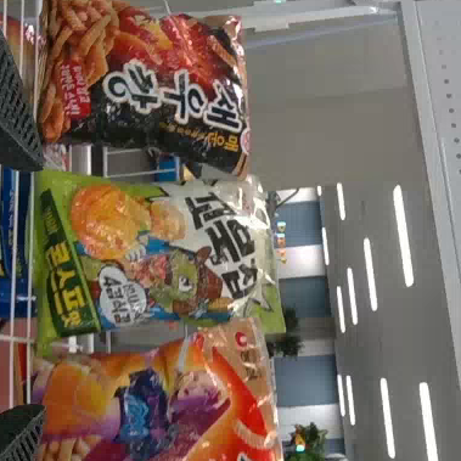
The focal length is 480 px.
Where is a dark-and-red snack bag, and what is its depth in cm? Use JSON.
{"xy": [134, 80], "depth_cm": 40.9}
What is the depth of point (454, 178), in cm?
43.9
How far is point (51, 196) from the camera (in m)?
0.374
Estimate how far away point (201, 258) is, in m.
0.409
